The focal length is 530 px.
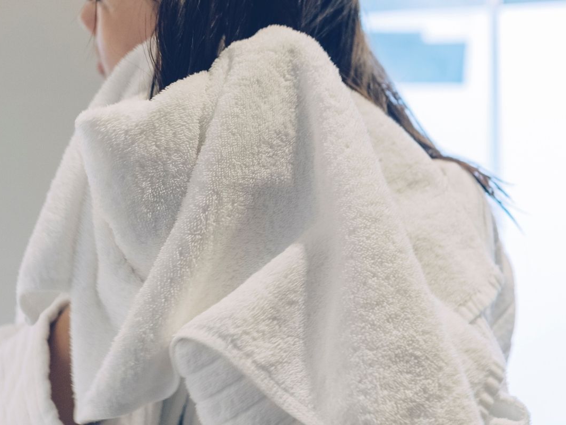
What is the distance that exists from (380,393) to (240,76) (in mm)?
183

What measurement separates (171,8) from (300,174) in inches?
5.1

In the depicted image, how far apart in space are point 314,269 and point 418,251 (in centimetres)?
8

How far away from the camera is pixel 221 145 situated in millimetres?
283

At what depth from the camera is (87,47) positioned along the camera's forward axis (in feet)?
2.14

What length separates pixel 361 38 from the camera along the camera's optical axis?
0.47 metres

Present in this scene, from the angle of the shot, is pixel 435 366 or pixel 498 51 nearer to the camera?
pixel 435 366

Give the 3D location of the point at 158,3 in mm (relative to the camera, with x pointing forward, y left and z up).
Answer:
(342, 80, 135)

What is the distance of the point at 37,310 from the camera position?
0.39 meters

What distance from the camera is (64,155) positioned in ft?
1.11

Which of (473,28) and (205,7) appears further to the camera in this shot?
(473,28)

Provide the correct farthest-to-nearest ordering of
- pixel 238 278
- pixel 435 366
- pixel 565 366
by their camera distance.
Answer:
pixel 565 366 → pixel 238 278 → pixel 435 366

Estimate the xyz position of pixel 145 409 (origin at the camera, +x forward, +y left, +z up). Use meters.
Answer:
(0.34, 0.09, -0.13)

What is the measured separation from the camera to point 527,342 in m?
1.06

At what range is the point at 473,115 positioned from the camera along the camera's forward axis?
3.69ft

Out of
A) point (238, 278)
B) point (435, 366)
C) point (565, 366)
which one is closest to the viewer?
point (435, 366)

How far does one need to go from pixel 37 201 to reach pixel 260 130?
511mm

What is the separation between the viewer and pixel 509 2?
1094 mm

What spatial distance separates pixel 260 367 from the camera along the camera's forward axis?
256mm

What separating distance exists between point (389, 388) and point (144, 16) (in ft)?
0.96

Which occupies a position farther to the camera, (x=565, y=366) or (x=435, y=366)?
(x=565, y=366)

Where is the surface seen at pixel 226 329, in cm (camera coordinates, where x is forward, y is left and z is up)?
(25, 3, -6)

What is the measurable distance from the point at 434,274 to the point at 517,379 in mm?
878
